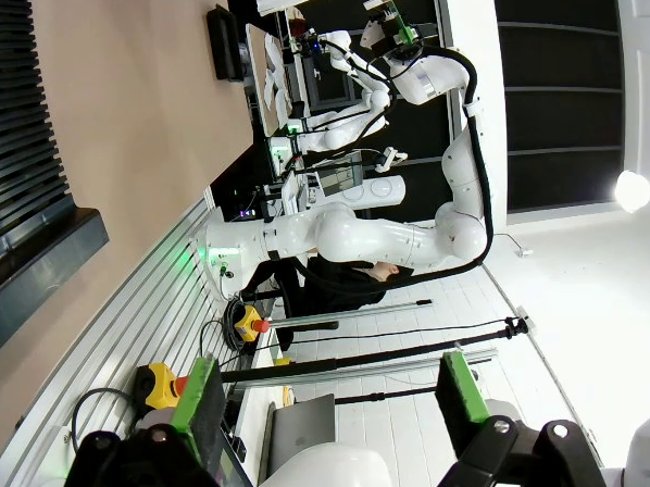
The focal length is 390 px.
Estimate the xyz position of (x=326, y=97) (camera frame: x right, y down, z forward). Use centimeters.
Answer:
(1.5, -184.6, 474.5)

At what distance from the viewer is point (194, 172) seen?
620 millimetres

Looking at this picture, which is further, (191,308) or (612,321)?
(612,321)

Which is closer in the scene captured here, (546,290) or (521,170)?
(546,290)

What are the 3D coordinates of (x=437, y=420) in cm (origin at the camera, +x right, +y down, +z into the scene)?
(87.9, 138.2, 278.7)

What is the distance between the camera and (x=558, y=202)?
5.21 m

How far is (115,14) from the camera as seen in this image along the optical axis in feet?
1.24

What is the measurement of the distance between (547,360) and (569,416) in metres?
0.64

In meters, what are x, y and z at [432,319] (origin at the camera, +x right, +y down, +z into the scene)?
(1.093, 0.770, 3.874)

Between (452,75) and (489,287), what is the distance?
3.74 metres

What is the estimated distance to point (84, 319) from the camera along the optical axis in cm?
29.8

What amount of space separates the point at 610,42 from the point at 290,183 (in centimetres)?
527.4

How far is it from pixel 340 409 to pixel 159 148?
119.32 inches

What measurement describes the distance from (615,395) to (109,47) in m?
3.62

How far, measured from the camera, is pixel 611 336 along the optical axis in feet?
9.74

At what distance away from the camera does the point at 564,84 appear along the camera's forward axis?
4.41m

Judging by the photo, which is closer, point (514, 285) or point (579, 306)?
point (579, 306)

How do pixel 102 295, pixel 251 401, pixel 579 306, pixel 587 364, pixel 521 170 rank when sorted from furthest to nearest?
pixel 521 170 > pixel 579 306 > pixel 587 364 > pixel 251 401 > pixel 102 295

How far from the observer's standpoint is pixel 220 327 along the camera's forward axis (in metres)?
0.98

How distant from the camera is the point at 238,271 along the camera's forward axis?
3.302 ft

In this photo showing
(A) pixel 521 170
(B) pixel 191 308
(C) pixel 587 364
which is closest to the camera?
(B) pixel 191 308

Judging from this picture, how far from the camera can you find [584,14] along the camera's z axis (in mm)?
3913

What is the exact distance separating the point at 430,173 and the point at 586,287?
2.52 meters
